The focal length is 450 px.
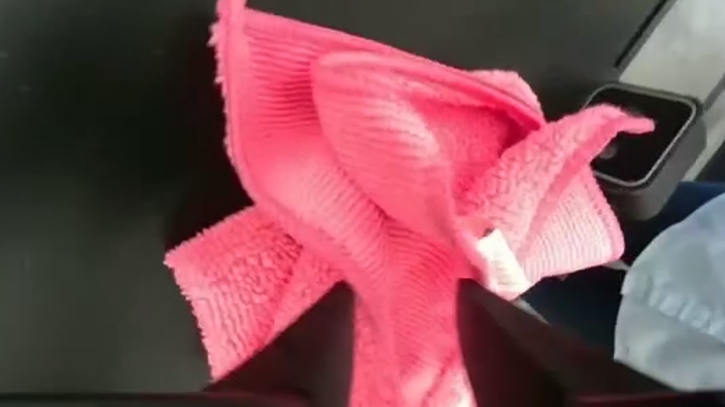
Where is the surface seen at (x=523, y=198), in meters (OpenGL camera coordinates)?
(0.043, 0.001, -0.119)

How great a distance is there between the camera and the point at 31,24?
0.102 metres

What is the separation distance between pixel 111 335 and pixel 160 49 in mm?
85

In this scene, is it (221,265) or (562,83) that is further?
(562,83)

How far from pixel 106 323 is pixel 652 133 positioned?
210mm

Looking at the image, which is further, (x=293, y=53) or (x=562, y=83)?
(x=562, y=83)

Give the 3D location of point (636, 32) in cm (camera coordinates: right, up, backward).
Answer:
(12.5, 7.8, -20.6)

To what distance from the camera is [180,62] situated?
12.0 centimetres

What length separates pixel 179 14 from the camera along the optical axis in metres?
0.116

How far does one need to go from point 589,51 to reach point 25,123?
0.669 feet

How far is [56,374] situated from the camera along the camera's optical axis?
0.427 ft

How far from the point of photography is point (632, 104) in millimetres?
190

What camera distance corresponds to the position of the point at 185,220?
134mm

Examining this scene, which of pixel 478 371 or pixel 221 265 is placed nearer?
pixel 478 371

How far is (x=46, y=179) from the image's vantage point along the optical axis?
0.113 meters

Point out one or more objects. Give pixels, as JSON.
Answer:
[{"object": "hot pink towel", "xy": [377, 234]}]

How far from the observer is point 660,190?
0.176m

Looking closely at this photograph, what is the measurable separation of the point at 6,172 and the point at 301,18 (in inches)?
3.36
